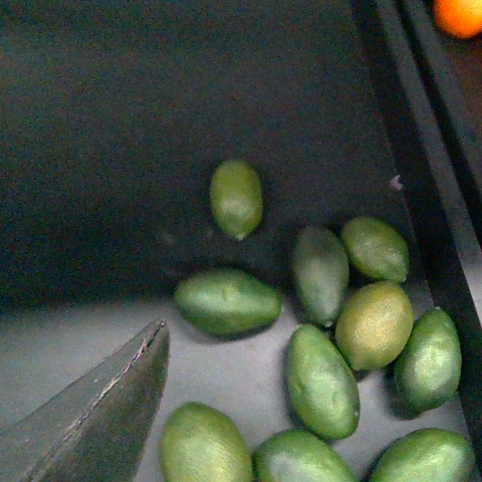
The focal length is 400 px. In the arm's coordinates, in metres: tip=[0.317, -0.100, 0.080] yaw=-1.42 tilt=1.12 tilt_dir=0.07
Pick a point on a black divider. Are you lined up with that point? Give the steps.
Black divider: at (431, 230)
Going straight down, the gripper lands at: (256, 454)
Error right in the picture ≈ 0.163 m
Error up in the picture ≈ 0.206 m
Picture right, in the arm's axes = (cos(yaw), sin(yaw)) = (cos(-1.42), sin(-1.42)) = (0.150, -0.989)
Picture up, in the arm's axes = (-sin(yaw), cos(yaw)) = (0.989, 0.150)
Move = error right · picture right + error up · picture up = 0.163 · (0.150, -0.989) + 0.206 · (0.989, 0.150) = (0.228, -0.130) m
Target = tip + move = (0.317, -0.100) + (0.228, -0.130) = (0.545, -0.230) m
Distance to move = √(0.228² + (-0.130)²) = 0.262 m
Lined up (within 0.02 m)? 0.262 ≥ 0.02, so no
